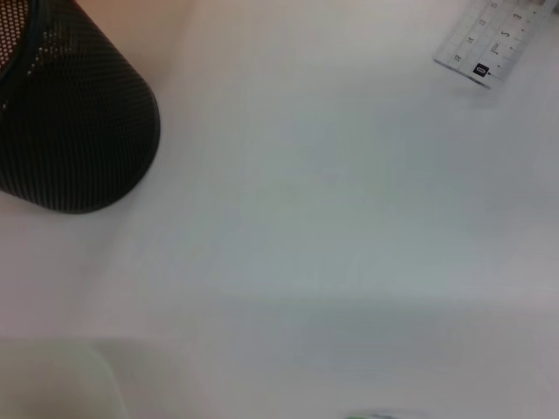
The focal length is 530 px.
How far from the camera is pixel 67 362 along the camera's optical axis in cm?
19.5

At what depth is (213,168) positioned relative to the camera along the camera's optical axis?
24.6cm

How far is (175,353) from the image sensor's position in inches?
9.11

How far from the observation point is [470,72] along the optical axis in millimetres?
215

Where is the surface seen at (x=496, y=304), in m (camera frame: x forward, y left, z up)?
(0.215, -0.089, -0.037)

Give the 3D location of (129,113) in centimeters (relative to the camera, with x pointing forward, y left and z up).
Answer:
(22.4, 6.0, 4.1)

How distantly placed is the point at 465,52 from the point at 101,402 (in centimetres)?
19.6

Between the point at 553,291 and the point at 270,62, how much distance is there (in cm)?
15.7

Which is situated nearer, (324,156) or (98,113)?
(98,113)

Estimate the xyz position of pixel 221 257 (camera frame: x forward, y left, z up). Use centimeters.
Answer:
(23.7, 2.3, -2.1)

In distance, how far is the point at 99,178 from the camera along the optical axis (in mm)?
227

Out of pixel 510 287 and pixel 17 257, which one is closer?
pixel 510 287

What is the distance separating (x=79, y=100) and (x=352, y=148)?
0.377ft

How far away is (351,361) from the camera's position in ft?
0.719

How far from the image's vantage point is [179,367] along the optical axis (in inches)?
9.05

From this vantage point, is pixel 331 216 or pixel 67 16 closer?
pixel 67 16

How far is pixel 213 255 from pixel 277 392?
64 millimetres

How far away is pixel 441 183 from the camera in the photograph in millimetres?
228

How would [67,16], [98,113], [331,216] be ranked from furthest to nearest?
[331,216] → [98,113] → [67,16]

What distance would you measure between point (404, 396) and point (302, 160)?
108 millimetres

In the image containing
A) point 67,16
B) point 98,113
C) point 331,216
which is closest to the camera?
point 67,16

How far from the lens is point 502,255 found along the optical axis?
0.218 m

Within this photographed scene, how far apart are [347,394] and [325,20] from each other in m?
0.168
